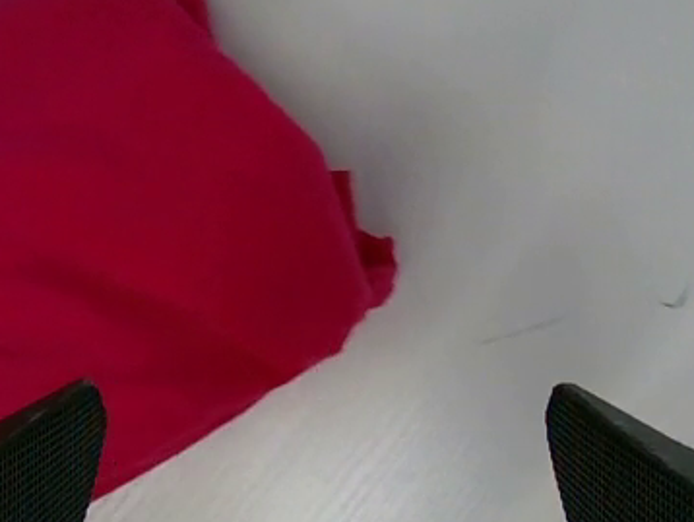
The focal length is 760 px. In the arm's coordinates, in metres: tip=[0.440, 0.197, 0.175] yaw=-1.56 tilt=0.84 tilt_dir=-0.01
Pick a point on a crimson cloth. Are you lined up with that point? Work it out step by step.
Crimson cloth: pixel (31, 191)
Where the gripper would land, going straight down: (318, 344)
Offset right in the picture ≈ -0.100 m
Offset up in the picture ≈ 0.052 m
Picture right, in the arm's axes = (cos(yaw), sin(yaw)) = (cos(-1.56), sin(-1.56)) = (0.011, -1.000)
Picture up, in the arm's axes = (-sin(yaw), cos(yaw)) = (1.000, 0.011)
Move = offset right × picture right + offset up × picture up = -0.100 × (0.011, -1.000) + 0.052 × (1.000, 0.011) = (0.051, 0.101) m
New position = tip + move = (0.440, 0.197) + (0.051, 0.101) = (0.491, 0.298) m
Length of the move = √(0.051² + 0.101²) = 0.113 m
Lined up (within 0.02 m)? 0.113 ≥ 0.02, so no
